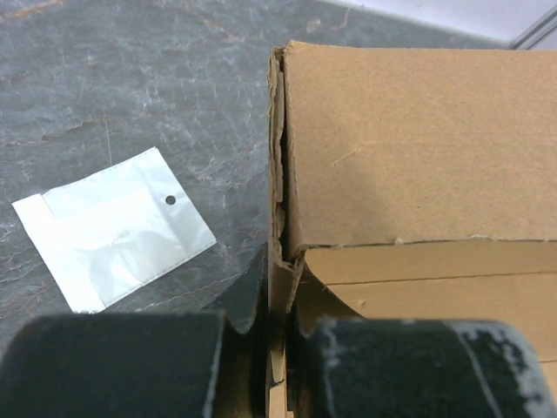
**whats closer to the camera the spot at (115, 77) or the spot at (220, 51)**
Should be the spot at (115, 77).

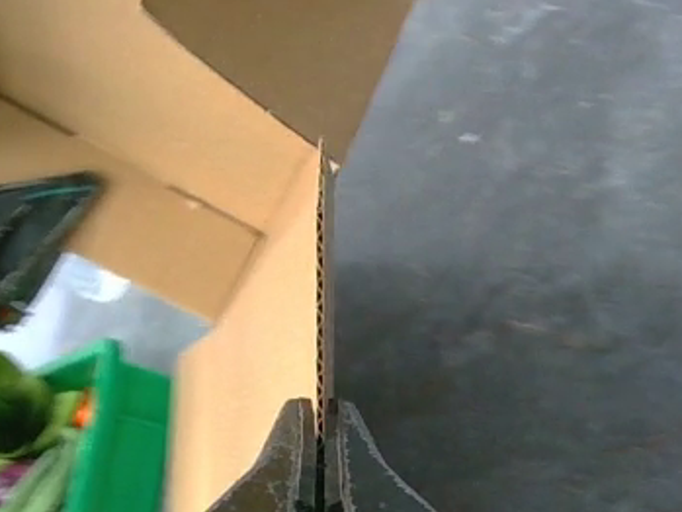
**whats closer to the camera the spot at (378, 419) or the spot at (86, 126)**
Should be the spot at (378, 419).

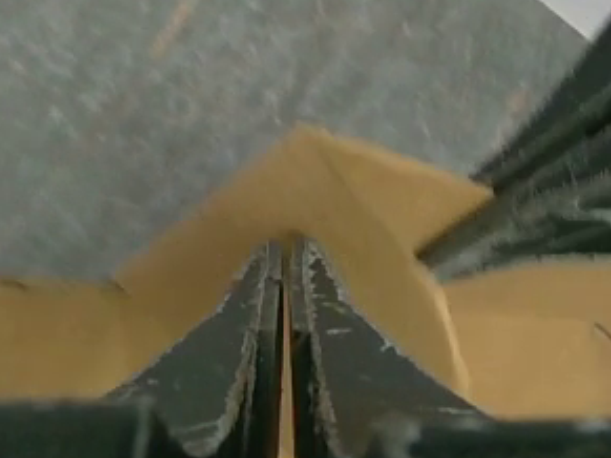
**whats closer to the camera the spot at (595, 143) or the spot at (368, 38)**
Should be the spot at (595, 143).

